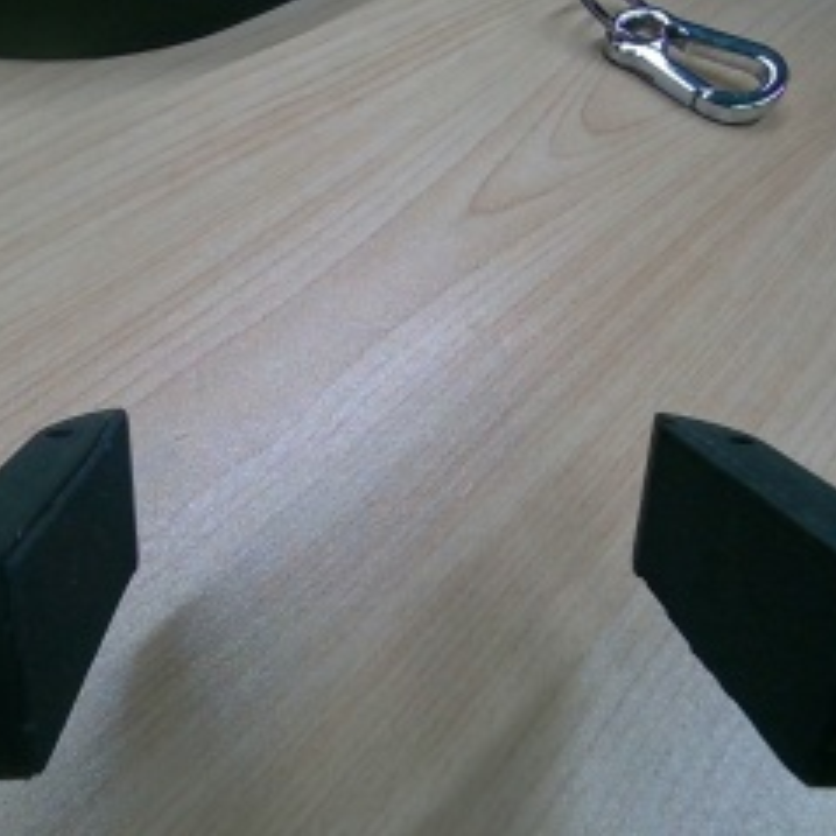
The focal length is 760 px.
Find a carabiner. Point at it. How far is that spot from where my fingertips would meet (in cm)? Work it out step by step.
Where the fingertips would meet: at (379, 467), depth ≈ 11.4 cm
Carabiner: at (652, 33), depth ≈ 20.3 cm
Ahead = object depth − fingertip depth = 20.3 − 11.4 = 8.9 cm
Right of the fingertips ≈ 8.1 cm
Down from the fingertips ≈ -11.1 cm
Total distance = √(ahead² + right² + down²) = √(8.9² + 8.1² + (-11.1)²) = 16.4 cm
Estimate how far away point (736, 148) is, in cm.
18.6
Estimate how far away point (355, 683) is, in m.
0.110
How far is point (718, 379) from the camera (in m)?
0.144
